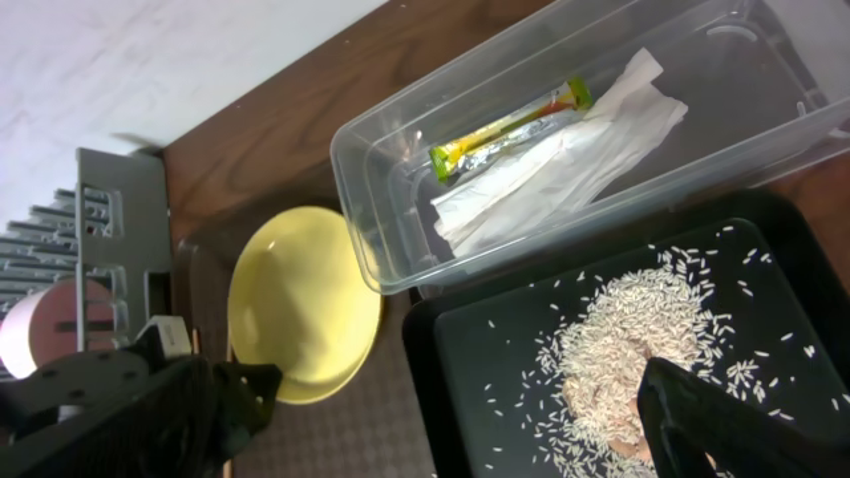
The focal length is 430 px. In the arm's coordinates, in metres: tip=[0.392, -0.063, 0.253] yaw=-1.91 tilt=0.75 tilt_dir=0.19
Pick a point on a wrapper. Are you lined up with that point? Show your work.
Wrapper: pixel (511, 126)
Spot straight below the gripper: (570, 347)
Offset right in the image ~ -0.030 m
Offset up in the image ~ 0.171 m
Image right, in the arm's axes = (cos(yaw), sin(yaw)) = (cos(-1.91), sin(-1.91)) = (-0.333, -0.943)
Image up, in the arm's axes = (-sin(yaw), cos(yaw)) = (0.943, -0.333)
Move = offset right * image right + offset up * image up = -0.030 * (-0.333, -0.943) + 0.171 * (0.943, -0.333) = (0.171, -0.029) m
New position = tip + move = (0.392, -0.063) + (0.171, -0.029) = (0.563, -0.092) m
Length of the move = sqrt(0.171**2 + (-0.029)**2) = 0.173 m
Lined up (within 0.02 m)? 0.173 >= 0.02, so no
